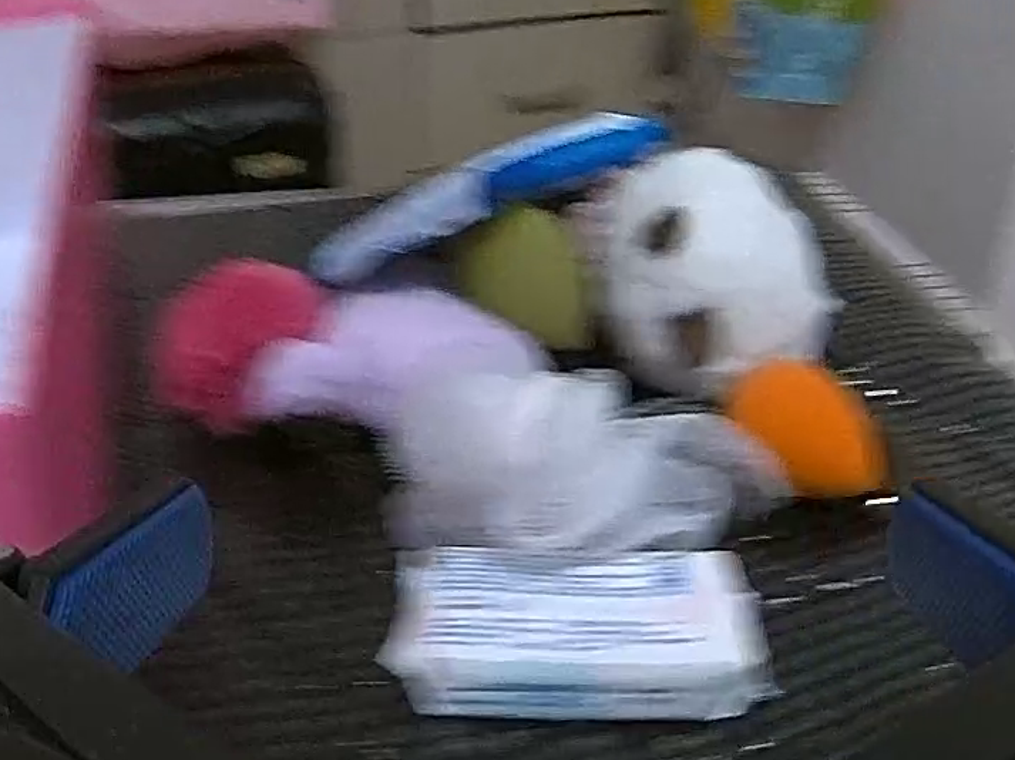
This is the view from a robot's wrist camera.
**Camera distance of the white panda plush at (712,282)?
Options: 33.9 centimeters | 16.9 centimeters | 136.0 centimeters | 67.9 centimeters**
33.9 centimeters

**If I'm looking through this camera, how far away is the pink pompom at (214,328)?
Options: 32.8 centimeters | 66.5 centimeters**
32.8 centimeters

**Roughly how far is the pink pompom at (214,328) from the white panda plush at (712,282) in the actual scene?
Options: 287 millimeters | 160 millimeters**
160 millimeters

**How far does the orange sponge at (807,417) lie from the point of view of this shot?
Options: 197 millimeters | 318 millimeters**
318 millimeters

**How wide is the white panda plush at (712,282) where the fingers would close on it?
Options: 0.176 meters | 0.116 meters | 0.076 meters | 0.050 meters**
0.076 meters

